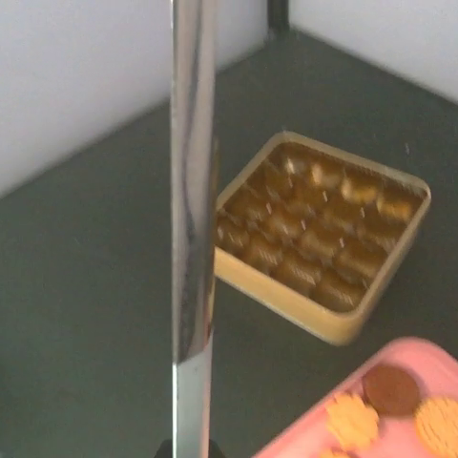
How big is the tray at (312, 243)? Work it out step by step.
Actual size ≈ 18.9 cm
Edges: (236, 178), (393, 273)
Size in pixels = sqrt((393 - 236)^2 + (273 - 178)^2) = 184 px
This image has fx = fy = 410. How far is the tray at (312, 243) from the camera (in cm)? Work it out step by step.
Distance = focal length * actual size / size in pixels = 410 * 18.9 / 184 = 42.1 cm
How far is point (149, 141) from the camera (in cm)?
63.0
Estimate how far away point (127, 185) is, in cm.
58.3
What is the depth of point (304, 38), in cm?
71.0
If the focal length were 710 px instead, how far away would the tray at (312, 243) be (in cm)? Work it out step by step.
Distance = focal length * actual size / size in pixels = 710 * 18.9 / 184 = 72.9 cm
